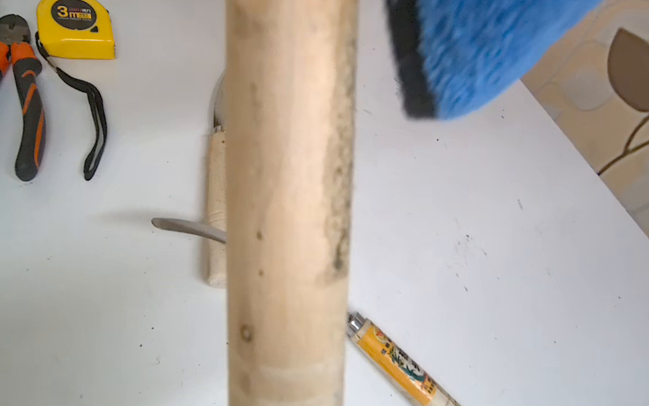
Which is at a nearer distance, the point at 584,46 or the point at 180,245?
the point at 180,245

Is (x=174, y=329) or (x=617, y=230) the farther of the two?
(x=617, y=230)

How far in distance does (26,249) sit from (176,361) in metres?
0.12

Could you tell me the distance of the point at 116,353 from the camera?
0.748 ft

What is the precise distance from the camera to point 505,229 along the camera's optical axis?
16.82 inches

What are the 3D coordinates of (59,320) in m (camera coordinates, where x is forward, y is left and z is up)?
(0.224, 0.170, -0.070)

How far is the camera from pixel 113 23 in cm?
36.5

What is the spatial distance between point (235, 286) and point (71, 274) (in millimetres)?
242

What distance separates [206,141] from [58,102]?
0.397ft

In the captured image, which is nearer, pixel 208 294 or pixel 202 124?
pixel 208 294

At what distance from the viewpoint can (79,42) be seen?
1.026 feet

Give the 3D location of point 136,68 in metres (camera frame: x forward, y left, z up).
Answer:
(0.348, 0.176, 0.116)

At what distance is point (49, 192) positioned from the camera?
0.855 feet

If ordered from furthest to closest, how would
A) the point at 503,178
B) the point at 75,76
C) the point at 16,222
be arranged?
the point at 503,178, the point at 75,76, the point at 16,222

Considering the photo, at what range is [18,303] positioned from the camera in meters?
0.22

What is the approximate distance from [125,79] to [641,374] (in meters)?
0.55

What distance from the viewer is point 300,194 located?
56 mm

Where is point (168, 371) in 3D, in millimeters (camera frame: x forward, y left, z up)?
(234, 102, -103)

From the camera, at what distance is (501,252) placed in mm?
406

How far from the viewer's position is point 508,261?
40.4 centimetres

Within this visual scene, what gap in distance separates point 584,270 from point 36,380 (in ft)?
1.66

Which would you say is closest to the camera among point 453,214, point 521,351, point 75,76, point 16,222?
point 16,222

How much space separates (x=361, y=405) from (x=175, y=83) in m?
0.31
